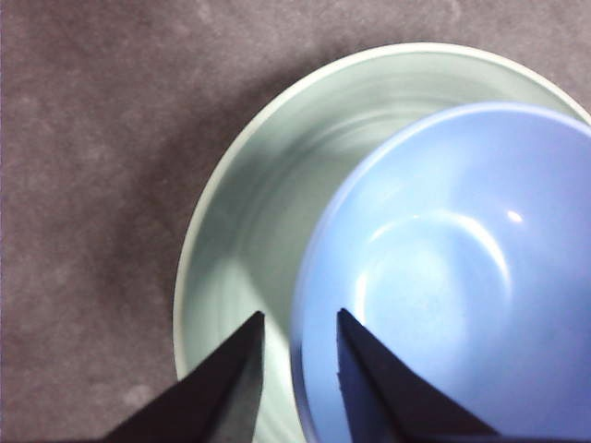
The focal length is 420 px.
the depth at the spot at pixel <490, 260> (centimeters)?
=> 17.1
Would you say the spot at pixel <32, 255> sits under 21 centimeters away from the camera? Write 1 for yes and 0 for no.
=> 1
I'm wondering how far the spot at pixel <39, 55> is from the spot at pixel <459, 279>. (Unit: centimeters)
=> 18.1
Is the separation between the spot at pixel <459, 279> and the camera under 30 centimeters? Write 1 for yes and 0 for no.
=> 1
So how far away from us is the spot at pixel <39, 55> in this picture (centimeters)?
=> 15.3
